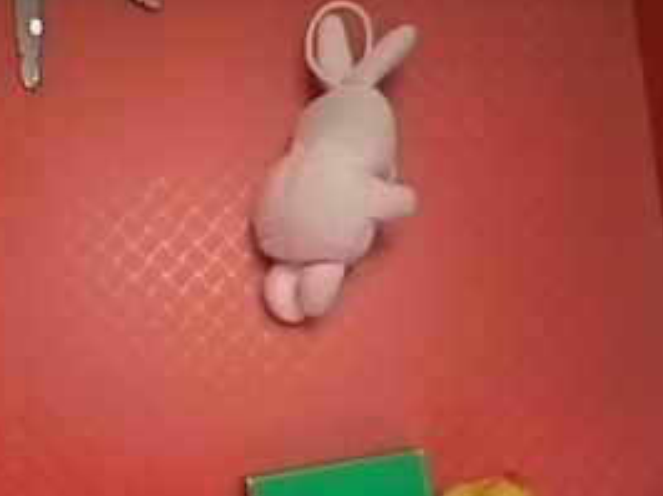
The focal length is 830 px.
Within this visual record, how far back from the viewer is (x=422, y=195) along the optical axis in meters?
0.314

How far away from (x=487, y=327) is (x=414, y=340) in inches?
1.06

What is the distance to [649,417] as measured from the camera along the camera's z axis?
0.308 m

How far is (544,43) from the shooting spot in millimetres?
337

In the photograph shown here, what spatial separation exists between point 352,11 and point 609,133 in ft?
0.349

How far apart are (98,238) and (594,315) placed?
18.2 cm

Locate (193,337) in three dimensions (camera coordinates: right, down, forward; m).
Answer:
(-0.048, 0.030, 0.287)

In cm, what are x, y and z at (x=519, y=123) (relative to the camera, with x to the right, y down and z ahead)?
(7.0, -4.6, 32.7)

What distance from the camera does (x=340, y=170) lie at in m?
0.275

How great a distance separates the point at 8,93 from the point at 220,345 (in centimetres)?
12.1

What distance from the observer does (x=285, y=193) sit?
10.93 inches

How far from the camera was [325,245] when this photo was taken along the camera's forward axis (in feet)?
0.904

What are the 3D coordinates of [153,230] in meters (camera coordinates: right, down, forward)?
(-0.063, -0.007, 0.294)

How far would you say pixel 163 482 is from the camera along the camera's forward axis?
273 millimetres

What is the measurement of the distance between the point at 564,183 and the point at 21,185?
199 millimetres

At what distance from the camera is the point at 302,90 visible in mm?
316

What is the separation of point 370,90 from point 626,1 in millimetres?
123

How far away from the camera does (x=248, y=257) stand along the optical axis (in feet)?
0.974
